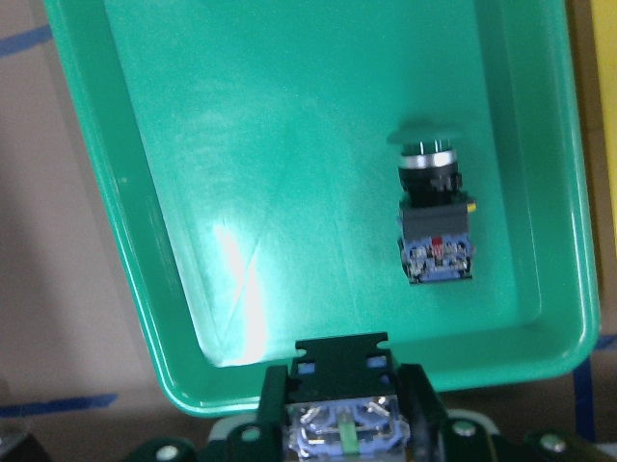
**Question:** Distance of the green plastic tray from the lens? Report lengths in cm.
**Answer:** About 25.9 centimeters.

